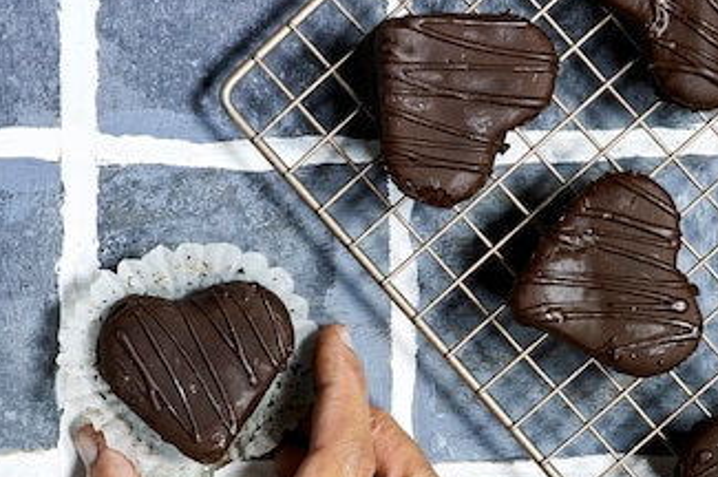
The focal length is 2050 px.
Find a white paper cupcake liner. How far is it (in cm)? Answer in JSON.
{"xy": [171, 288], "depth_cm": 64.7}
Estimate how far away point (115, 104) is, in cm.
65.4
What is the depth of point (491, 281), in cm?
66.0
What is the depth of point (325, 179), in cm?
65.6
